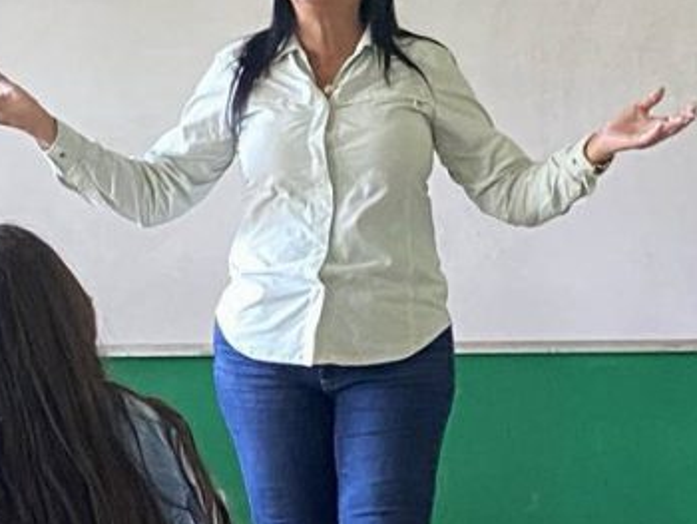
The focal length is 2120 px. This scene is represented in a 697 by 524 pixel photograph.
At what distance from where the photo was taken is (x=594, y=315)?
4.70m

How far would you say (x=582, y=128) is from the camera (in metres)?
4.67

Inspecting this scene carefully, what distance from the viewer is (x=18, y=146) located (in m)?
4.81

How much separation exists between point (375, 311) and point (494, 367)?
53.8 inches

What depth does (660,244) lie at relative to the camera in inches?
184

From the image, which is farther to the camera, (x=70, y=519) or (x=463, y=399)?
(x=463, y=399)

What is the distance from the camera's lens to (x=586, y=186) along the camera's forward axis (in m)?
3.42

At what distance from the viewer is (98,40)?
4.77 metres

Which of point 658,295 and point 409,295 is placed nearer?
point 409,295

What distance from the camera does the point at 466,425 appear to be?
477 centimetres

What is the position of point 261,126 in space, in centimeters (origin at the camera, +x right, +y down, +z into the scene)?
(-14, -22, 353)

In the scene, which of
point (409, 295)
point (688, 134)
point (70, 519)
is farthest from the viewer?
point (688, 134)

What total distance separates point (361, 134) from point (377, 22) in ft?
0.63

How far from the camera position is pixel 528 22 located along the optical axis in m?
4.67

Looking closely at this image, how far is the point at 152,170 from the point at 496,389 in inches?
54.3

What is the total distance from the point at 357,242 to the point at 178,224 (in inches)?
54.3

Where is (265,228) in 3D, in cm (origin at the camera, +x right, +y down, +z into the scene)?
(-14, -6, 353)

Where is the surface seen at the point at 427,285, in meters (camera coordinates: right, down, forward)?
(0.13, 0.04, 3.48)

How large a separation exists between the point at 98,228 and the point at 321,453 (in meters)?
1.50

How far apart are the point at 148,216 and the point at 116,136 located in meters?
1.17

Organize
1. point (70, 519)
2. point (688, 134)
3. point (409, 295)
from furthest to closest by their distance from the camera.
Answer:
1. point (688, 134)
2. point (409, 295)
3. point (70, 519)

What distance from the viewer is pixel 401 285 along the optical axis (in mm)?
3448

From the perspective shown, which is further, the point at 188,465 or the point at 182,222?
the point at 182,222
